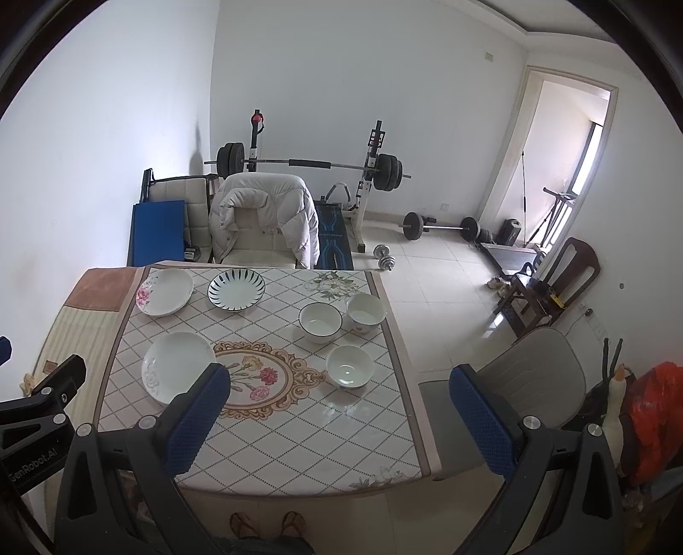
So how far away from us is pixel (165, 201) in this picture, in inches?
~43.3 in.

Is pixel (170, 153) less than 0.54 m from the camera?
No.

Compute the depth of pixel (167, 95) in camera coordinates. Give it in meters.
~0.992 m.

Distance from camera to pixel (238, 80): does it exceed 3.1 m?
No.

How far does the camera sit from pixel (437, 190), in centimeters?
~253.6 cm.

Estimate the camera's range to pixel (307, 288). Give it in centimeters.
~82.6 cm.

